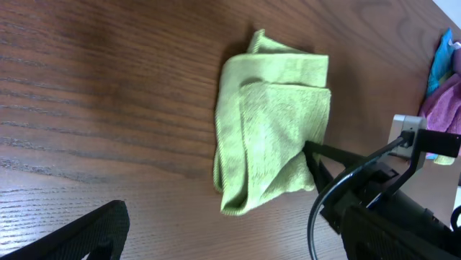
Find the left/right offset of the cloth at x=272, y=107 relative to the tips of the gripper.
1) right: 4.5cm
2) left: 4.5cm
1) right: 4.5cm
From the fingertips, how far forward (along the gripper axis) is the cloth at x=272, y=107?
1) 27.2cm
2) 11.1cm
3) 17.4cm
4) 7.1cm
3) 17.4cm
